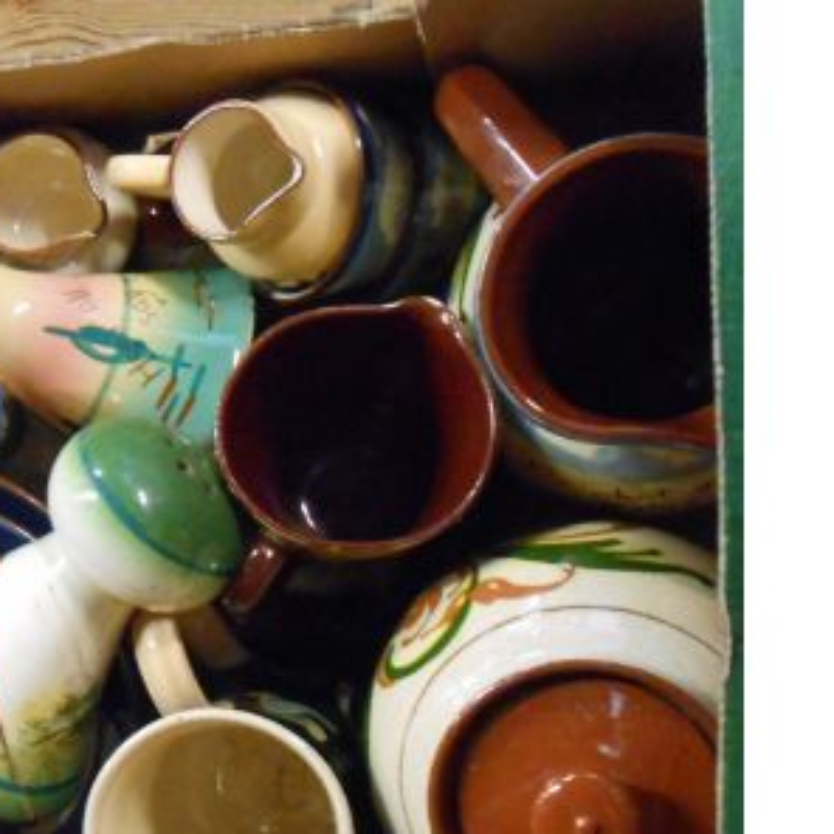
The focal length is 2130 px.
### How far is it from the spot at [195, 533] over to the small pitcher located at [223, 824]? Report lengths in mm. Number only.
118

### I want to know how far the small pitcher located at [223, 824] is from the camera. Report lengths in mm. Number only.
705

### Estimate the real-world distance between the spot at [671, 702] and the brown glazed jug located at [593, 300]. Report lengths in mm. Number only.
133

### Camera distance of the spot at [488, 660]? Report lengths in mm. Number only.
599

### Please tell me the depth of the brown glazed jug located at [593, 300] as seen from the camera. Report lengths in mm. Number only.
638

